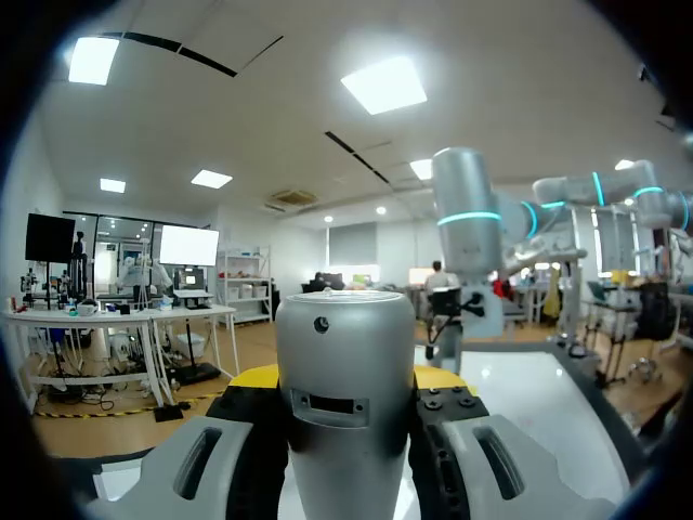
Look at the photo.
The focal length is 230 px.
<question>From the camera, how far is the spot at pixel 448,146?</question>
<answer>2.47 meters or so.</answer>
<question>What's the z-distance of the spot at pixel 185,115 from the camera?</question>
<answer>It's about 1.51 meters away.</answer>
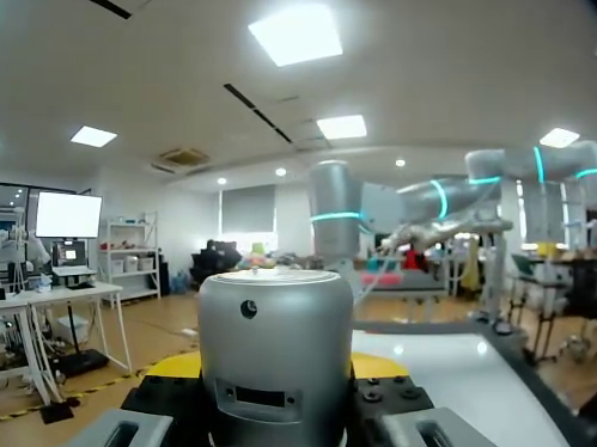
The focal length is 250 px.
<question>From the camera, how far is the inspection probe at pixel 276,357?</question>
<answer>0.06 meters or so.</answer>
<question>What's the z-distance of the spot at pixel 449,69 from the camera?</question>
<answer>It's about 1.80 meters away.</answer>
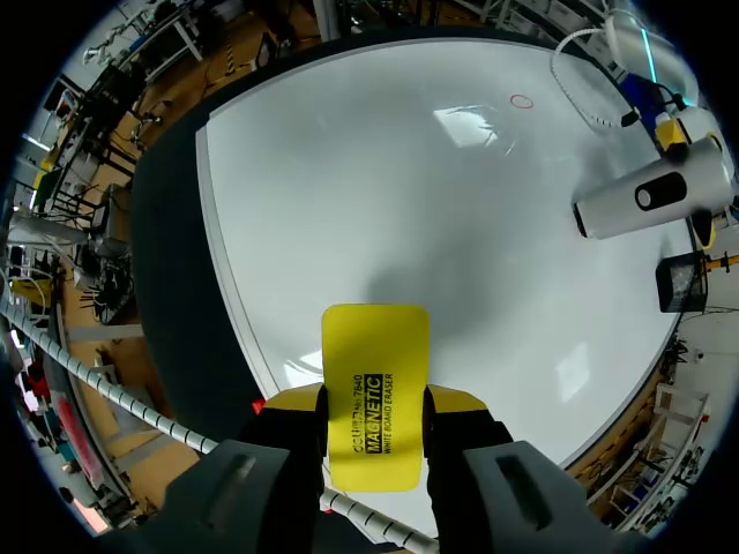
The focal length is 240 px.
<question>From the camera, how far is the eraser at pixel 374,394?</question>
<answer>0.10 meters or so.</answer>
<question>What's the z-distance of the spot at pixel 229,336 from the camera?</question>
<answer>It's about 0.18 meters away.</answer>
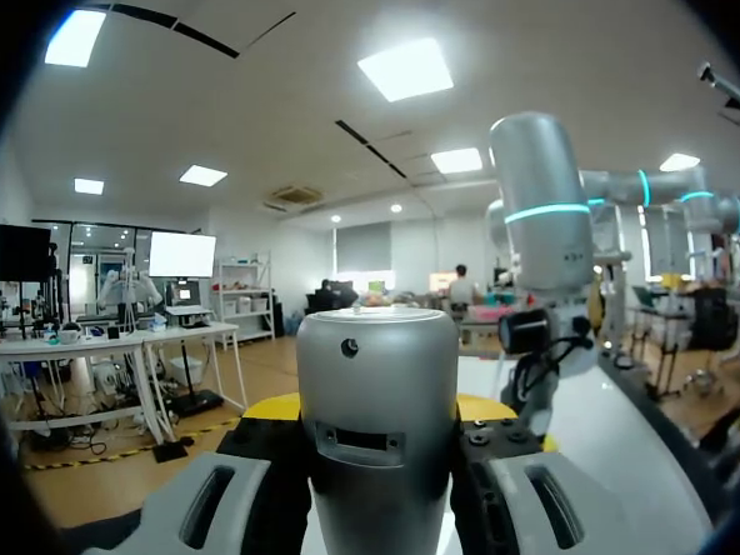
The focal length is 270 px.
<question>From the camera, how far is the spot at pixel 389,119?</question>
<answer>2.32 meters or so.</answer>
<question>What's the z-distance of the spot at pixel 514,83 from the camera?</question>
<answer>It's about 1.54 meters away.</answer>
